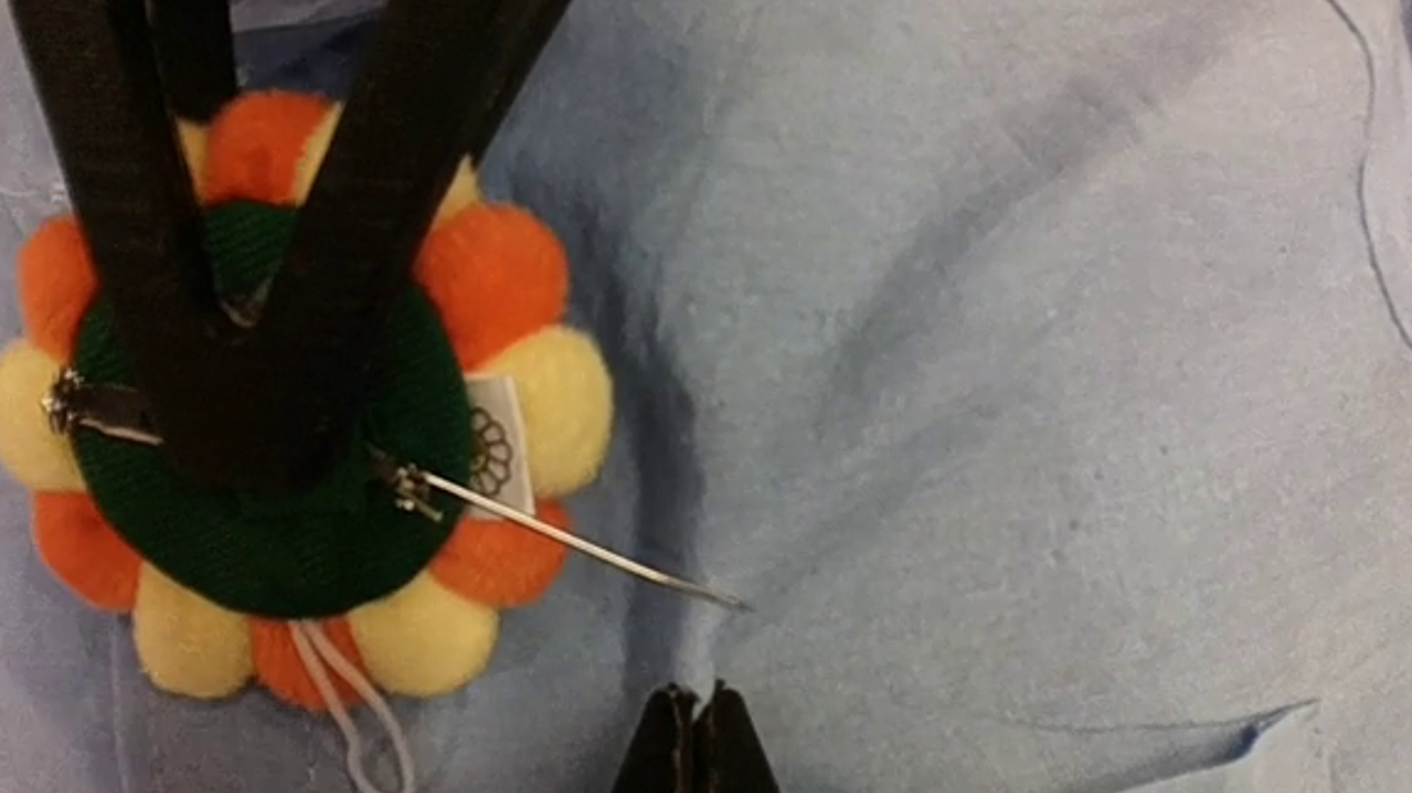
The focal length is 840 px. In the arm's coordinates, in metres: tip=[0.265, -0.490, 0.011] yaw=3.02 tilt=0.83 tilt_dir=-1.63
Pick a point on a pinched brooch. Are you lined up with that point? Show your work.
Pinched brooch: at (306, 543)
Spot straight below the gripper: (695, 721)
Error right in the image: about -0.037 m
Error up in the image: about 0.018 m
Image right, in the arm's axes = (cos(yaw), sin(yaw)) = (cos(3.02), sin(3.02)) = (-0.993, 0.121)
Image up, in the arm's axes = (-sin(yaw), cos(yaw)) = (-0.121, -0.993)
Move = error right * image right + error up * image up = -0.037 * (-0.993, 0.121) + 0.018 * (-0.121, -0.993) = (0.035, -0.022) m
Goal = tip + move = (0.265, -0.490) + (0.035, -0.022) = (0.300, -0.512) m
Distance to move = sqrt(0.035^2 + (-0.022)^2) = 0.041 m
Lined up (within 0.02 m)? 0.041 >= 0.02, so no
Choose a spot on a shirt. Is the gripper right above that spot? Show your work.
Shirt: at (1021, 210)
Spot straight below the gripper: (695, 721)
Error right in the image: about 0.047 m
Error up in the image: about 0.068 m
Image right, in the arm's axes = (cos(yaw), sin(yaw)) = (cos(3.02), sin(3.02)) = (-0.993, 0.121)
Image up, in the arm's axes = (-sin(yaw), cos(yaw)) = (-0.121, -0.993)
Move = error right * image right + error up * image up = 0.047 * (-0.993, 0.121) + 0.068 * (-0.121, -0.993) = (-0.055, -0.062) m
Goal = tip + move = (0.265, -0.490) + (-0.055, -0.062) = (0.210, -0.552) m
Distance to move = sqrt((-0.055)^2 + (-0.062)^2) = 0.083 m
Lined up (within 0.02 m)? 0.083 >= 0.02, so no
